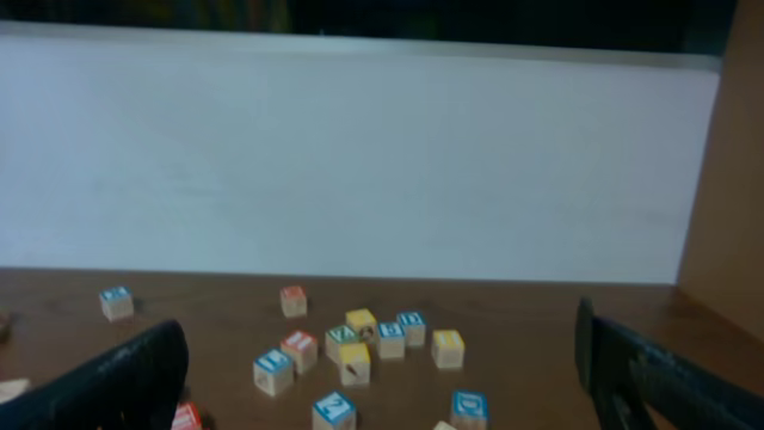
1. How far to the left or right of where the gripper is pointing is the block @ column 332, row 407, in cm? Format: JSON Positive means right.
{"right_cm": -4.3}
2. After a 8.8 centimetres push forward along its pointing axis, is the end effector still shy of the block @ column 332, row 407? Format: JSON
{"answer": true}
